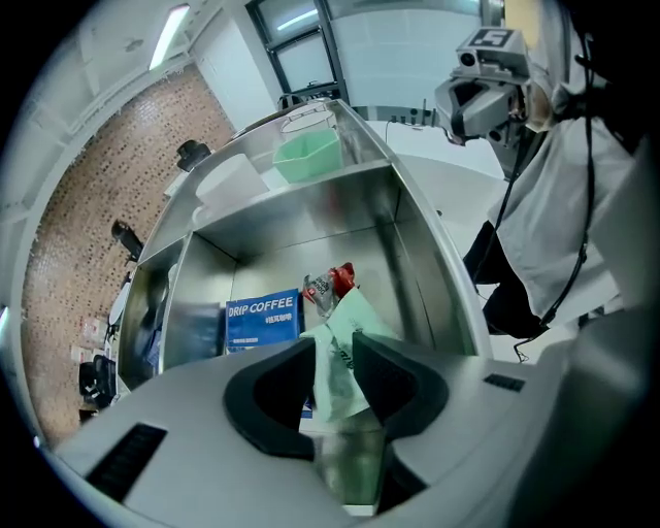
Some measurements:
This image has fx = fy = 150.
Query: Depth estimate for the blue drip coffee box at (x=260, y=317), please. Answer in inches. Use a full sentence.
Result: The blue drip coffee box at (x=260, y=317) appears at a camera distance of 5.9in.
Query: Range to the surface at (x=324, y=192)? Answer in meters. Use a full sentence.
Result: The camera sees the surface at (x=324, y=192) at a depth of 0.128m.
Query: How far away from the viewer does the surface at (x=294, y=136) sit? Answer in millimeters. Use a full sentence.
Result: The z-distance from the camera to the surface at (x=294, y=136) is 161mm.
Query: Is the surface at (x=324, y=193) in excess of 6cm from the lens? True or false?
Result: True
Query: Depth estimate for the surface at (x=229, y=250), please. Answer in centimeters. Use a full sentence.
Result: Along the camera's viewing axis, the surface at (x=229, y=250) is 18.5cm out.
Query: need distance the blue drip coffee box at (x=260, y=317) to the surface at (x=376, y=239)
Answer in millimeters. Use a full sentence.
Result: The blue drip coffee box at (x=260, y=317) and the surface at (x=376, y=239) sit about 150mm from each other.
